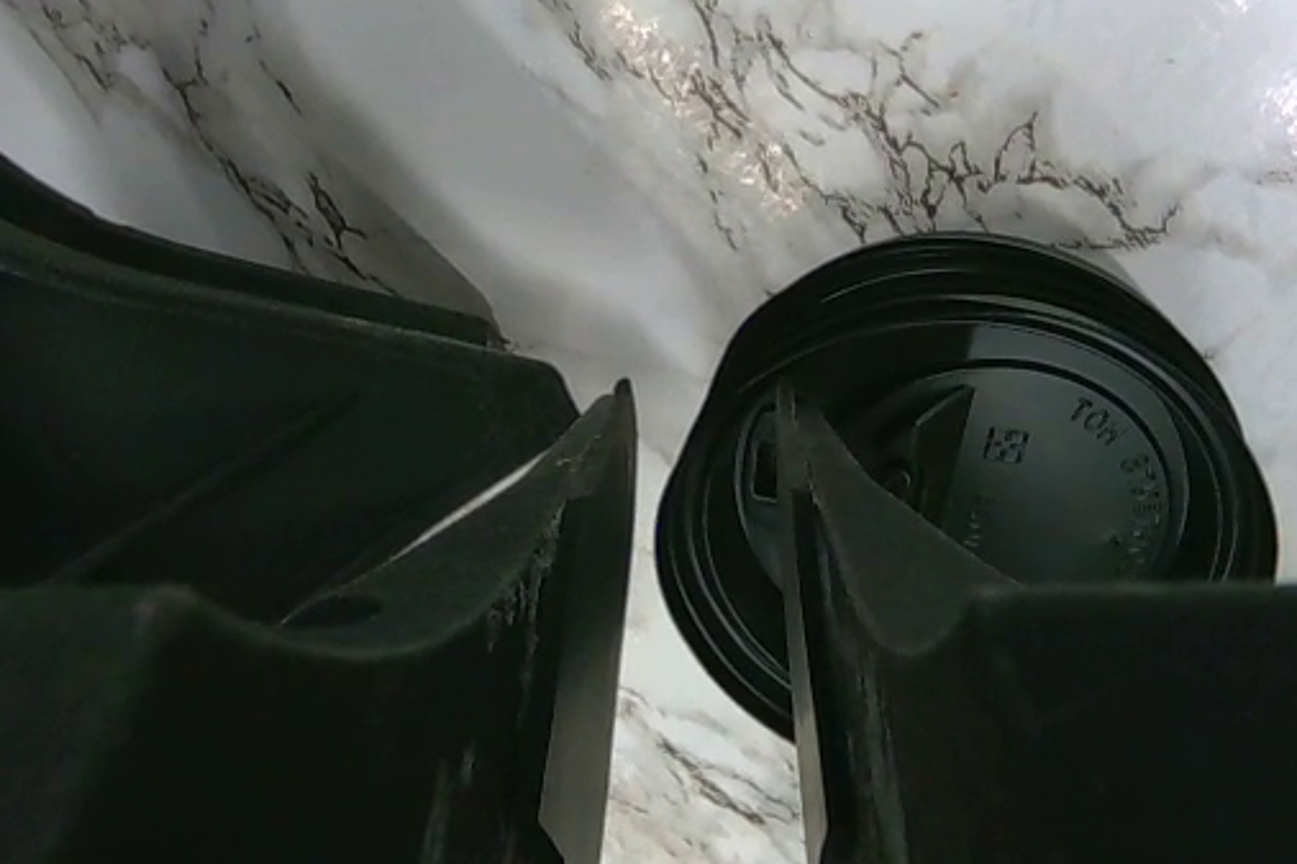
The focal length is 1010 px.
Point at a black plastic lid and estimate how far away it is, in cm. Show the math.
Pixel: (1003, 380)
Edges: (660, 545), (1208, 367)
Size in pixels = sqrt((1208 - 660)**2 + (545 - 367)**2) = 576 px
True size ~ 9.3 cm
Depth = focal length * true size / size in pixels = 1010 * 9.3 / 576 = 16.3 cm
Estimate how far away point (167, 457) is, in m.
0.134
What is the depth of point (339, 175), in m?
0.216
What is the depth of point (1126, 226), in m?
0.175
